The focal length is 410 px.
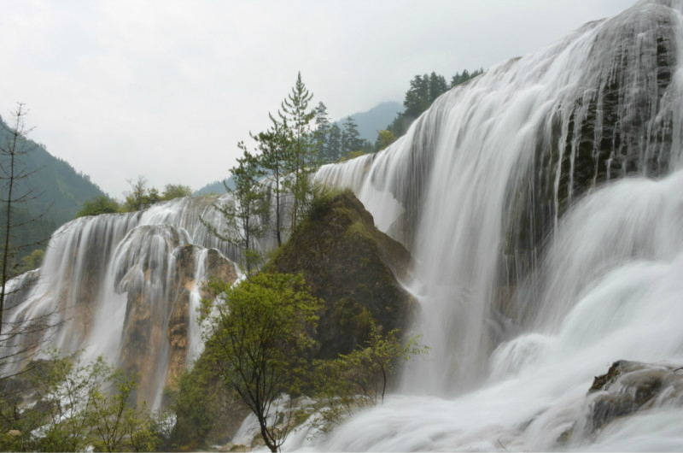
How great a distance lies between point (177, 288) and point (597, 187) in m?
21.5

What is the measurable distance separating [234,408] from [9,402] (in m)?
6.60

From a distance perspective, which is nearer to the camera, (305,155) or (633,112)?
(633,112)

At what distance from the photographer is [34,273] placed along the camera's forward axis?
3112cm

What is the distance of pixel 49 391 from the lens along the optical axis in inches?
348

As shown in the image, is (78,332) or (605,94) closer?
(605,94)

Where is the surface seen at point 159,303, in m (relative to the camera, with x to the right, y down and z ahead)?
(-10.52, 4.46, 23.67)

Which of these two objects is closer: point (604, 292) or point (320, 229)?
point (604, 292)

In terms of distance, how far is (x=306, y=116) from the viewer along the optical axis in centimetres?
2317

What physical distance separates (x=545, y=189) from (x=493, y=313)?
414 cm

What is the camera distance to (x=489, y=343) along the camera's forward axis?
41.4 ft

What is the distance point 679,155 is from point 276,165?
16.8 m

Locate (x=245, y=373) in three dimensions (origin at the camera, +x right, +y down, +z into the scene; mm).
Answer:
(-2459, 3771, 10500)

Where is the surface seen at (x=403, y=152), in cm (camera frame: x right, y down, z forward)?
(332, -396, 2202)

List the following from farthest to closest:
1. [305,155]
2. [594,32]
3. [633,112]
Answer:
[305,155]
[594,32]
[633,112]

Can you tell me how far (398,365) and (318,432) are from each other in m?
4.27

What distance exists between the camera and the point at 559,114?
12.7m

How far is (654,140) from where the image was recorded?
1075cm

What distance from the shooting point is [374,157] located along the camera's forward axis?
92.2 ft

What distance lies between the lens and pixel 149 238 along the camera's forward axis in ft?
88.6

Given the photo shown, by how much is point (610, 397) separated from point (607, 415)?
25 cm

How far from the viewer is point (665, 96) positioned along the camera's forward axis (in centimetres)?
1097

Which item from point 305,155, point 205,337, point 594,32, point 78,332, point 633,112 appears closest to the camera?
point 205,337
